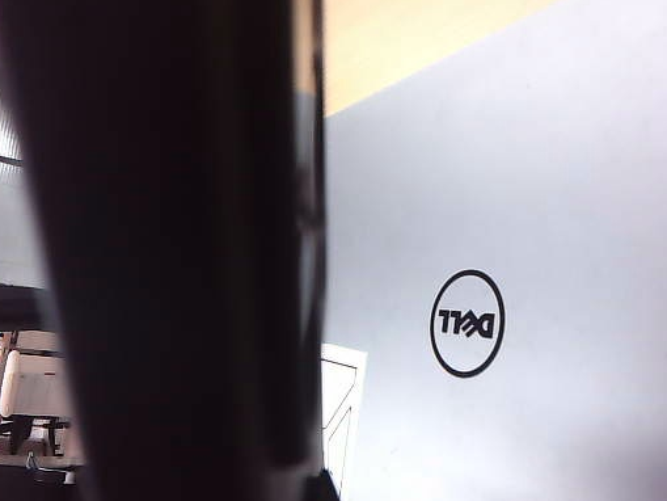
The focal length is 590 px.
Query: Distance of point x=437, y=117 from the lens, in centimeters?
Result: Point x=437, y=117 appears at a camera distance of 26 cm.
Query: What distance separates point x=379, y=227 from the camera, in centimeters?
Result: Point x=379, y=227 sits 28 cm from the camera.
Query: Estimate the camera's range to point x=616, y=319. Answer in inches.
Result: Point x=616, y=319 sits 7 in from the camera.
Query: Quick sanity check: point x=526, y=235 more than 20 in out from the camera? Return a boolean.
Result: false
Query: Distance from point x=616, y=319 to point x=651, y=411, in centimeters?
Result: The real-world distance between point x=651, y=411 and point x=616, y=319 is approximately 3 cm.
